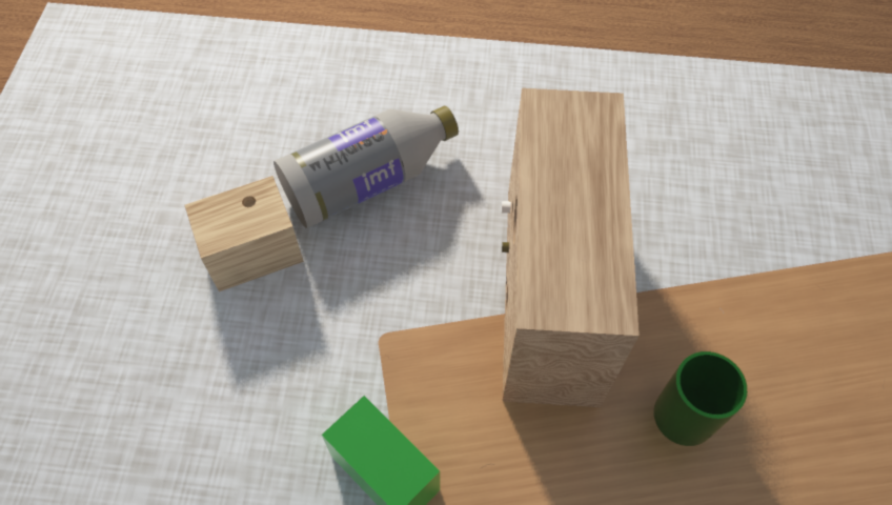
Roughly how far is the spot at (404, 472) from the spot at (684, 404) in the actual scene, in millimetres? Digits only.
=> 201
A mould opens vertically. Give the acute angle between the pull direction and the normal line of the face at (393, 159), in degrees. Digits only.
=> 53
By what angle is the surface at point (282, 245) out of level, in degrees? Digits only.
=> 90
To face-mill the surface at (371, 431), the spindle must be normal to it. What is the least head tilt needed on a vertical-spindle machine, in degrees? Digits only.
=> 0
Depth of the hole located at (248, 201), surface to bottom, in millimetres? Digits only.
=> 6
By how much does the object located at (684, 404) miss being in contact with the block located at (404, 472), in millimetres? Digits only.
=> 175
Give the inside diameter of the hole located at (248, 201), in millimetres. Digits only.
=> 11
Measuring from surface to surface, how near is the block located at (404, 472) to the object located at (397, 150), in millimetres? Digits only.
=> 173
